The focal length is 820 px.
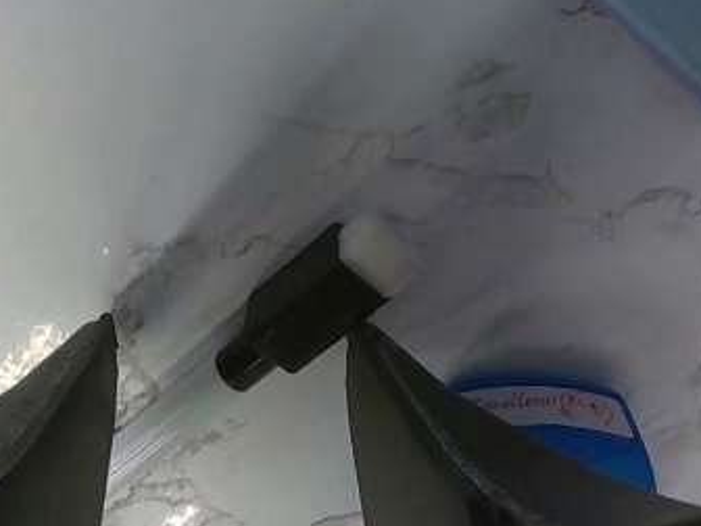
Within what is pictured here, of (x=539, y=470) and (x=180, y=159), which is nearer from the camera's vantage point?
(x=539, y=470)

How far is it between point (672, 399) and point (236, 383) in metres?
0.082

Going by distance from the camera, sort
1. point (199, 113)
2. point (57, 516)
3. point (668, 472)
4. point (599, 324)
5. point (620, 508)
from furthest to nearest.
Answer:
1. point (668, 472)
2. point (599, 324)
3. point (199, 113)
4. point (57, 516)
5. point (620, 508)

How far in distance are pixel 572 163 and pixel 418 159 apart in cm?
2.5

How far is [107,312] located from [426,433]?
7.7 centimetres

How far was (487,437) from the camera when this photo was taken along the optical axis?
0.094 metres

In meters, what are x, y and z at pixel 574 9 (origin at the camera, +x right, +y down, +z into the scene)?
(0.032, -0.037, 0.122)

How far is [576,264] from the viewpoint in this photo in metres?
0.146

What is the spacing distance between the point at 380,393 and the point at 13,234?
7.2 centimetres

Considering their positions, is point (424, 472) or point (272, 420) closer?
point (424, 472)

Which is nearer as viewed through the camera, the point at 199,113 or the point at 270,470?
the point at 199,113

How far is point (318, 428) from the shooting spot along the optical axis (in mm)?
166

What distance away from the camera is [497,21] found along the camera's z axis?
0.122 metres

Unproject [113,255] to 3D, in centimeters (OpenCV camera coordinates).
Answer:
(-4.2, -0.1, 14.2)

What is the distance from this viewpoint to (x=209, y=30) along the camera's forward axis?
0.396 feet

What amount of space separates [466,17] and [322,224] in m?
0.041

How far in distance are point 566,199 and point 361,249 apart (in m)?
0.035

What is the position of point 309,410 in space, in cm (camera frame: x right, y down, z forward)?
(-0.8, 2.9, 16.3)

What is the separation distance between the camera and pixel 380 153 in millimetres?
133

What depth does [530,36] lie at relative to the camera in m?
0.124

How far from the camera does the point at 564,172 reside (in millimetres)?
136

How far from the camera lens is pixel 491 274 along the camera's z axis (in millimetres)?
147

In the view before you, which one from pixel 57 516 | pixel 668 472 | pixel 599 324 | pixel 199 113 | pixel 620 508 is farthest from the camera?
pixel 668 472
